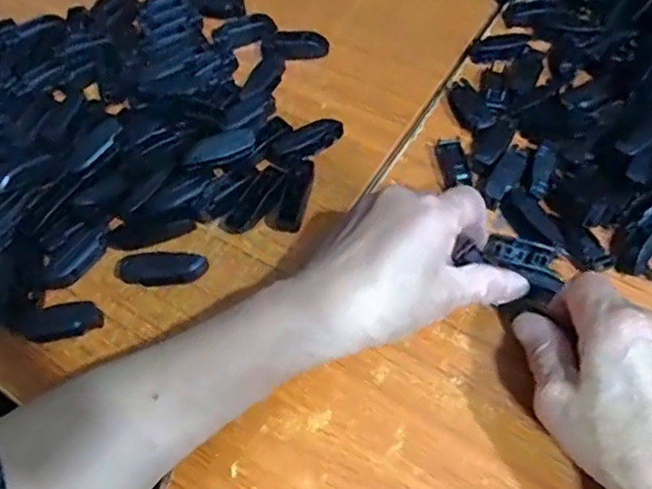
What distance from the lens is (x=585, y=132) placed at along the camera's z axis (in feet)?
1.416

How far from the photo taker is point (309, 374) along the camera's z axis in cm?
35.4

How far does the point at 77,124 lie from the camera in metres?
0.461

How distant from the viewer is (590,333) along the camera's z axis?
287 millimetres

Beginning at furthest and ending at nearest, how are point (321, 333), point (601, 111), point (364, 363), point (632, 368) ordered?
point (601, 111) > point (364, 363) > point (321, 333) > point (632, 368)

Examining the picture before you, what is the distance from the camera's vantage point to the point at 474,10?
526 millimetres

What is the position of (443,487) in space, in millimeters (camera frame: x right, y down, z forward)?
(62, 130, 322)

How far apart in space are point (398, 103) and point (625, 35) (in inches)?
7.21

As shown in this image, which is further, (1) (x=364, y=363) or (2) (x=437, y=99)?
(2) (x=437, y=99)

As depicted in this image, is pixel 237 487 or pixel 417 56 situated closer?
pixel 237 487

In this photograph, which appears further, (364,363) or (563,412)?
(364,363)

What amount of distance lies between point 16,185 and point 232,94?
0.174m

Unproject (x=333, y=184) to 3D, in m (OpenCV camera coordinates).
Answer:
(0.005, -0.043, 0.427)

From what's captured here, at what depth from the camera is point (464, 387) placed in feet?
1.143

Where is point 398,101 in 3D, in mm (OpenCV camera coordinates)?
(56, -113, 473)

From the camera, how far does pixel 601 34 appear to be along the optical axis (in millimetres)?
486

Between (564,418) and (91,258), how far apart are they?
0.304 meters

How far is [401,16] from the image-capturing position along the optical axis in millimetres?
530

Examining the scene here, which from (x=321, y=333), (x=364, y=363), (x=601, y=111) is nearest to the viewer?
(x=321, y=333)

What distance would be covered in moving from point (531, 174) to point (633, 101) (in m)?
0.101

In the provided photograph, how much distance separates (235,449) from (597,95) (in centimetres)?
35.4

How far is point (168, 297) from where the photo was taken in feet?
1.276

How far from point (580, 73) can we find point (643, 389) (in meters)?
0.279
